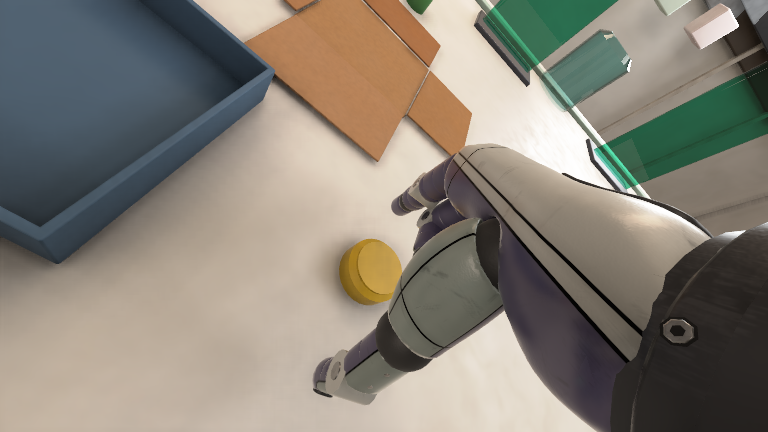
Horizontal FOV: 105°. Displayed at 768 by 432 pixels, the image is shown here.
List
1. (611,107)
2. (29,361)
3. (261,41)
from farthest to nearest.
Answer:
(611,107) > (261,41) > (29,361)

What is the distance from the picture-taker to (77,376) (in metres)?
0.113

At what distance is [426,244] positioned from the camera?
0.093m

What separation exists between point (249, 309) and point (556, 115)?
2.650ft

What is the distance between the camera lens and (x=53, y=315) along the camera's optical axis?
0.116 metres

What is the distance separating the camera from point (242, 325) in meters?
0.152

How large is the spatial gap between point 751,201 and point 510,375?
145.32 inches

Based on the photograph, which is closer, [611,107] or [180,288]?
[180,288]

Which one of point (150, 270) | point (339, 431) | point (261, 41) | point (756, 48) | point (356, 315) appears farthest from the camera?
point (756, 48)

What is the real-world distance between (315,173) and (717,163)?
3457mm

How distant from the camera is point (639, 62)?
2.042m

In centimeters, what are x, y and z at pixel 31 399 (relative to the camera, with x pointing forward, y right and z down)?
(10.5, -12.6, 6.5)

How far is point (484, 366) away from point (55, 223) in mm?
271

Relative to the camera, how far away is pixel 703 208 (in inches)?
103.57

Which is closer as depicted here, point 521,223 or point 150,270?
point 521,223

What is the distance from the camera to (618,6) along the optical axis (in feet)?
6.153

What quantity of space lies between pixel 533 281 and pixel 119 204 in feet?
0.548

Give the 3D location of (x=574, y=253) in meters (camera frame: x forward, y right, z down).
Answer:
(0.058, 0.037, 0.007)

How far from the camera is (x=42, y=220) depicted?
0.122 m

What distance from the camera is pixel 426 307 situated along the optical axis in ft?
0.281

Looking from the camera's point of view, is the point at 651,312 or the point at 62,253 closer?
the point at 651,312

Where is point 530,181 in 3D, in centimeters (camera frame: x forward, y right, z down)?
(8.1, 4.0, -0.9)

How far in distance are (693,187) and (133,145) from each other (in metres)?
3.670
